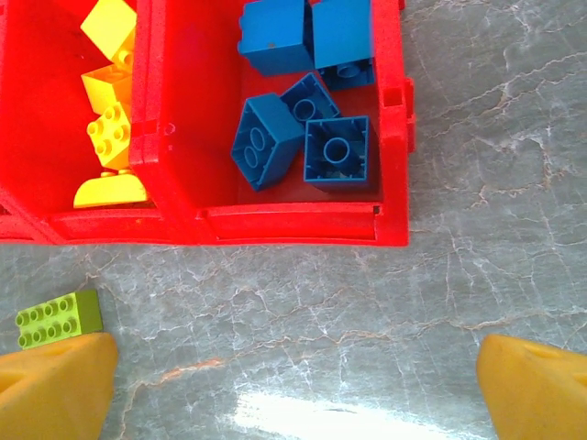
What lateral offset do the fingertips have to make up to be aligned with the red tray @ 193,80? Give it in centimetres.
5.7 centimetres to the left

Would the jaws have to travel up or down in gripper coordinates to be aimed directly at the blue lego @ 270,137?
up

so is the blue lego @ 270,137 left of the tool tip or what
yes

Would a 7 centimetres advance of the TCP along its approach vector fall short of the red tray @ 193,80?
yes

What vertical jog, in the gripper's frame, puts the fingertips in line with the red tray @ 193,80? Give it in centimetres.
5.5 centimetres up

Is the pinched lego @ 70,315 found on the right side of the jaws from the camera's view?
no

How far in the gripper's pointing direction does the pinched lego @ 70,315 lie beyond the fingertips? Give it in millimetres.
~136 millimetres

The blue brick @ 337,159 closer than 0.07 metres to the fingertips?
no

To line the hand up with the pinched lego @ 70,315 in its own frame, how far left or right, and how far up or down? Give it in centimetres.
16.8 centimetres to the left; 10.8 centimetres down

